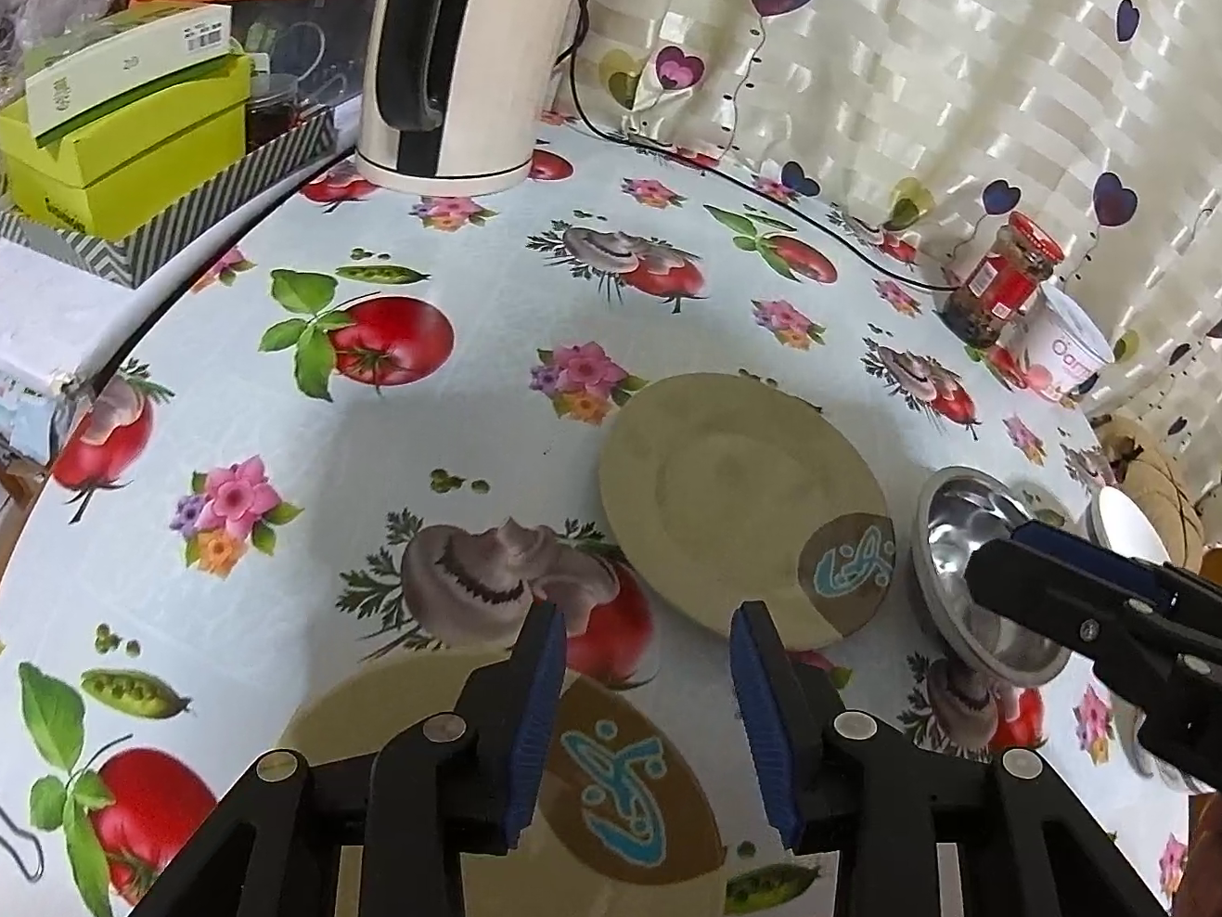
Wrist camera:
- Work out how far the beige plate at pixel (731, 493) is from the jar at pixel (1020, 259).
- 37.8 cm
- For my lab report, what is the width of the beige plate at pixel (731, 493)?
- 14.5 cm
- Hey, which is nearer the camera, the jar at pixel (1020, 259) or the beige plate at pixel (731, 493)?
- the beige plate
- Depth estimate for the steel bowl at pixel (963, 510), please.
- 28.1 cm
